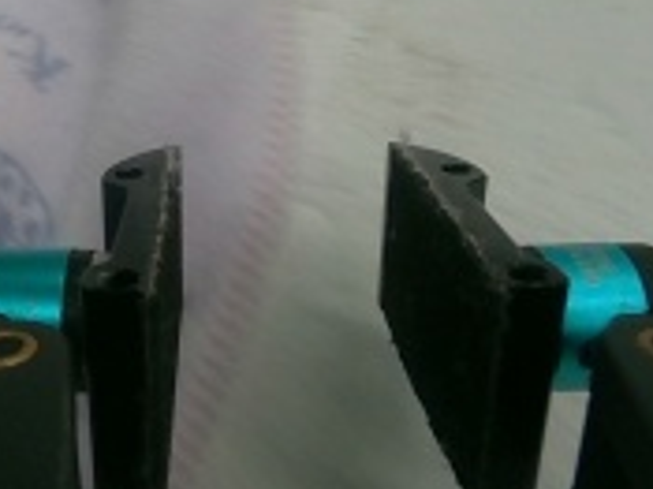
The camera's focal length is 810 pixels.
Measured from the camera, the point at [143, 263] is 3.0 in away.
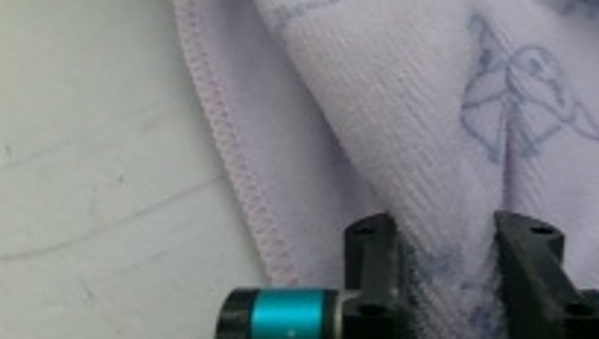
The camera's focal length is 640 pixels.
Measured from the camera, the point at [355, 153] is 4.0 in away.
